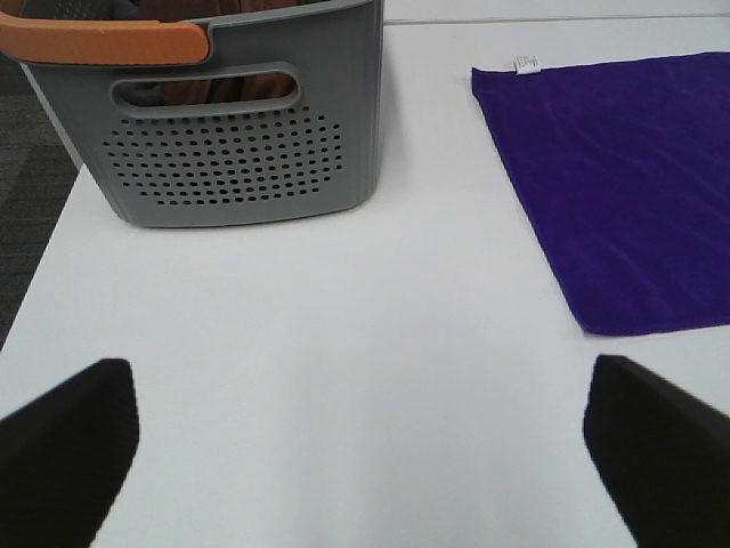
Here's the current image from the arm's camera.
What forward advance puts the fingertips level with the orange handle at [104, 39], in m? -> 0.246
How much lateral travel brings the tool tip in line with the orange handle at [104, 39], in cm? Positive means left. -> 14.4
